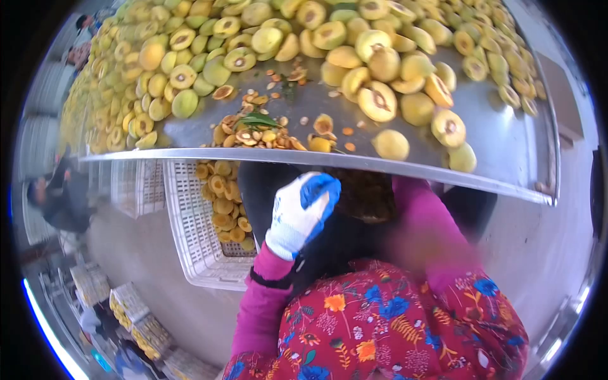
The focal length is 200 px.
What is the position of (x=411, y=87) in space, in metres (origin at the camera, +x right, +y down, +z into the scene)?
(0.179, -0.187, 0.271)

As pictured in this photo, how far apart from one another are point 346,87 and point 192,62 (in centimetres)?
37.9

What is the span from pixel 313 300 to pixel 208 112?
445 mm

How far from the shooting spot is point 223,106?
15.07 inches

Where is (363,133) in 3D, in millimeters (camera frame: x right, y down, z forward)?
(99, -109, 332)

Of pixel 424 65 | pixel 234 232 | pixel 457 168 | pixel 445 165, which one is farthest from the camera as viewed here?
pixel 234 232

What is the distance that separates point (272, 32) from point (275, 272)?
1.400 feet

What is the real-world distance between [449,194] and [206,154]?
59.0cm

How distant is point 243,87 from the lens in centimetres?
37.0

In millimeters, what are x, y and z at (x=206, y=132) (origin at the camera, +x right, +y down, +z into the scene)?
(-235, -141, 386)

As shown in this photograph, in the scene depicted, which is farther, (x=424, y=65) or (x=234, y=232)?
(x=234, y=232)

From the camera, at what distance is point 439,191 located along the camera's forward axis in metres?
0.440

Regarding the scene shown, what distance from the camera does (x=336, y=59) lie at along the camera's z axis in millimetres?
276

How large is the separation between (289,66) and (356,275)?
16.57 inches

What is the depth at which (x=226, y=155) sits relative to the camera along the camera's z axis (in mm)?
326

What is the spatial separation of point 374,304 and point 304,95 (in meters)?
0.370

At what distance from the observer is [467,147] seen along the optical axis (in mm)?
274

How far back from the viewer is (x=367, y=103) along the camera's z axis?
0.287 meters

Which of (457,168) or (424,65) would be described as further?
(457,168)

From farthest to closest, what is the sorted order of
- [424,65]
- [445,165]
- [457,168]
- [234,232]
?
[234,232]
[445,165]
[457,168]
[424,65]

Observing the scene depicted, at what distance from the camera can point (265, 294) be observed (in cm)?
25.2

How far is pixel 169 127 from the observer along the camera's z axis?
40.2 cm
